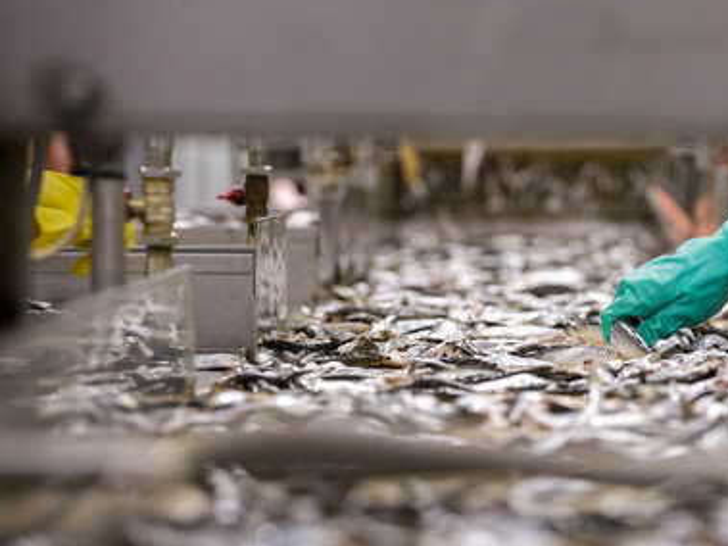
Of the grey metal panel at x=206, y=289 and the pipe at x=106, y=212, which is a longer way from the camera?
the grey metal panel

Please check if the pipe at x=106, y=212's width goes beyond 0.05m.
nope

